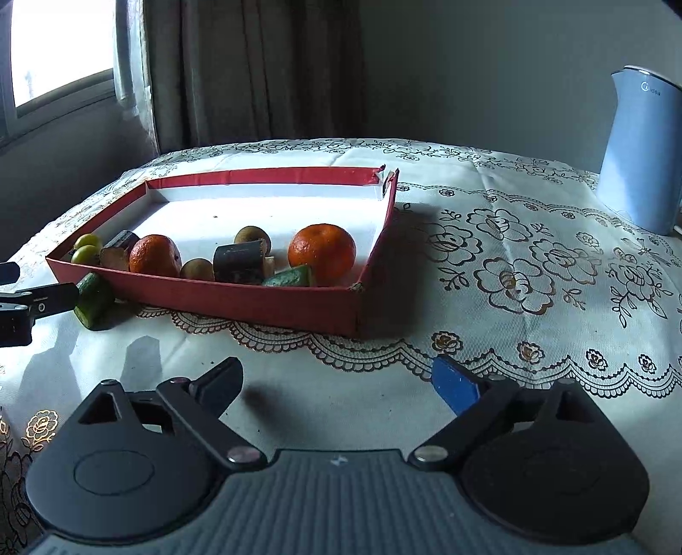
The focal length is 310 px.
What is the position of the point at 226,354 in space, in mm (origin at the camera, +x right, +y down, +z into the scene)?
(-64, 40, 172)

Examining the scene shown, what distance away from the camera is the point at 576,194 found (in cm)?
34.6

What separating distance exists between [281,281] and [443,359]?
0.095 metres

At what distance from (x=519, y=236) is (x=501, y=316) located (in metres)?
0.120

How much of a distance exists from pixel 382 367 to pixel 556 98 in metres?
1.063

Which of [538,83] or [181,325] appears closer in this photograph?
[181,325]

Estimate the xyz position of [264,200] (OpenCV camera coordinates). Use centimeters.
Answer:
(-7.8, -8.9, 32.7)

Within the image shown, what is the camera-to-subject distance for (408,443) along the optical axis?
12.5 cm

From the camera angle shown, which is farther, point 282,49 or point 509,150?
point 509,150

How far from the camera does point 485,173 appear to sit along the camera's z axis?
0.391 meters

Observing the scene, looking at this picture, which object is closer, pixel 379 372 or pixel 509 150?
pixel 379 372

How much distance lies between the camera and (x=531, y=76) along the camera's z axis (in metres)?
0.716

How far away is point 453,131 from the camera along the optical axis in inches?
39.15

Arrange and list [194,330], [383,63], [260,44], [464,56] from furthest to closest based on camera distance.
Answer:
[383,63] > [464,56] > [260,44] > [194,330]

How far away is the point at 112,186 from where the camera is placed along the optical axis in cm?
50.3

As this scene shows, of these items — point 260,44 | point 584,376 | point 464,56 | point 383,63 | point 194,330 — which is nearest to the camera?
point 584,376

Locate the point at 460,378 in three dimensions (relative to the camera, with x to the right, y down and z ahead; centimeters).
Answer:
(4.4, 3.4, 10.4)

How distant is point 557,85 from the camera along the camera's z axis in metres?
0.674

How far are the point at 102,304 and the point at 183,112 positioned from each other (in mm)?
684

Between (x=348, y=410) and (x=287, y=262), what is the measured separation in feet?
0.427

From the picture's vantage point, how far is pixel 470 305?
192mm

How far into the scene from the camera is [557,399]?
6.7cm

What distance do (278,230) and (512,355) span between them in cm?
21.2
